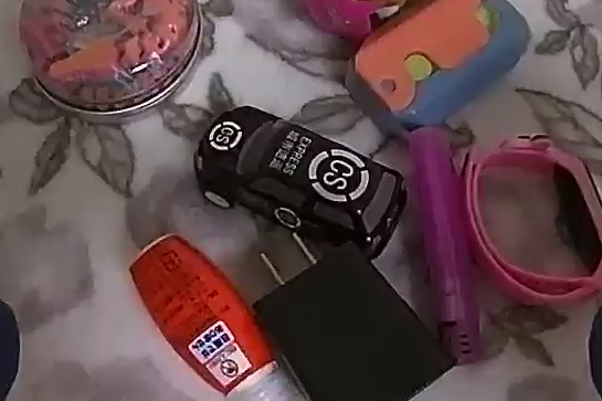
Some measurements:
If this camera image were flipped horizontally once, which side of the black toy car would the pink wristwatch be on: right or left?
left
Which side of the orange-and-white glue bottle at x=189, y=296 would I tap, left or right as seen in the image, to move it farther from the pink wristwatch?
right
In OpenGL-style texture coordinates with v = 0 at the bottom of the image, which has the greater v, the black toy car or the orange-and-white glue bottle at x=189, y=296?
the black toy car
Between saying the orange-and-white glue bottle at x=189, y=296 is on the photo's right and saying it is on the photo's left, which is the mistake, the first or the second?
the first
